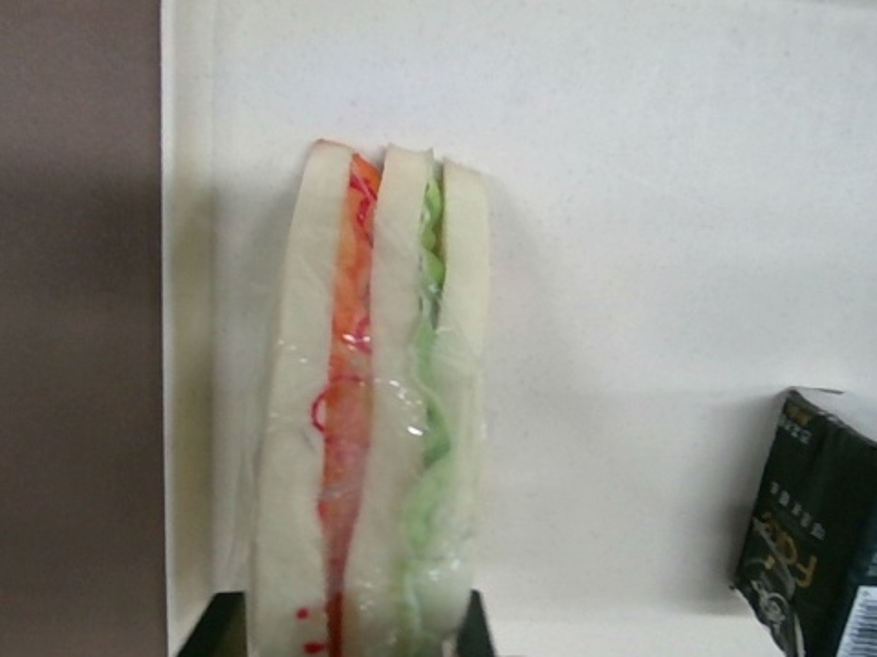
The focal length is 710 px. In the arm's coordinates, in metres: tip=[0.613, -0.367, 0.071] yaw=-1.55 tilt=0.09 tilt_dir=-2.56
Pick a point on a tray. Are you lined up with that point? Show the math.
Tray: at (747, 150)
Where the gripper would land: (388, 617)
Error right in the picture: about 0.104 m
Error up in the picture: about 0.108 m
Picture right, in the arm's axes = (cos(yaw), sin(yaw)) = (cos(-1.55), sin(-1.55)) = (0.021, -1.000)
Picture up, in the arm's axes = (-sin(yaw), cos(yaw)) = (1.000, 0.021)
Move = error right * picture right + error up * picture up = 0.104 * (0.021, -1.000) + 0.108 * (1.000, 0.021) = (0.110, -0.102) m
New position = tip + move = (0.613, -0.367) + (0.110, -0.102) = (0.723, -0.469) m
Distance to move = sqrt(0.110^2 + (-0.102)^2) = 0.150 m
Lined up (within 0.02 m)? 0.150 >= 0.02, so no
